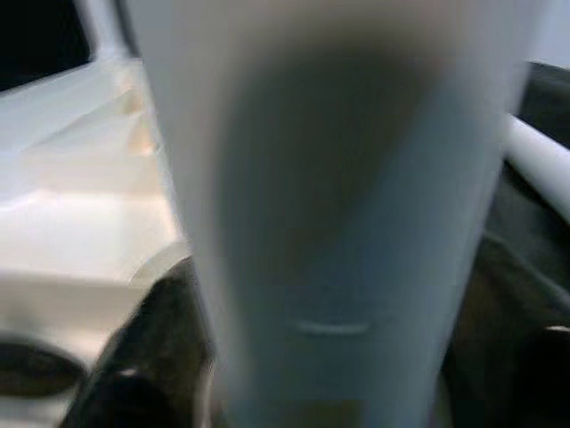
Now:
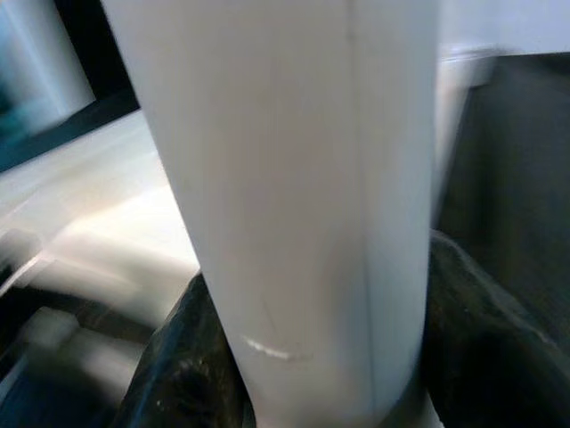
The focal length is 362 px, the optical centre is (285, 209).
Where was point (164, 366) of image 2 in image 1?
on the gripper
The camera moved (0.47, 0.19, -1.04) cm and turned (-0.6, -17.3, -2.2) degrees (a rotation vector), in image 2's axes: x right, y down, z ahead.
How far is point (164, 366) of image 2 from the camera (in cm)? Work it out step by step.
Same point in image 1: it moves with the camera, so can't triangulate
Depth ≈ 5.6 cm
